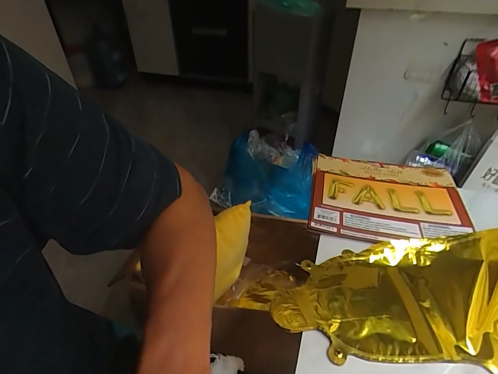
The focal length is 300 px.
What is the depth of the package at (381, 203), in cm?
41.9
